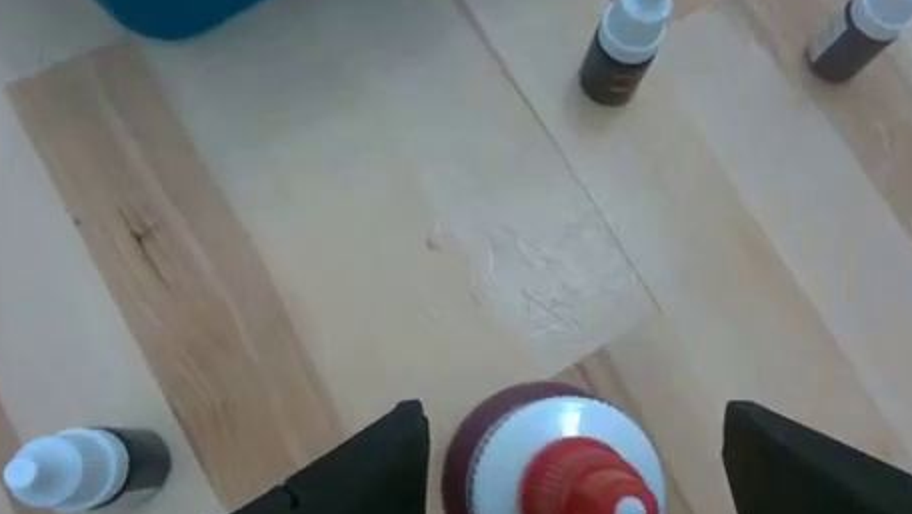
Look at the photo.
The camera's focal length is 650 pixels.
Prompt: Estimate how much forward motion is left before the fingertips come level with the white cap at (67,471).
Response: 1.4 cm.

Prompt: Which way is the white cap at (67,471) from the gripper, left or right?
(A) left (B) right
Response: (A) left

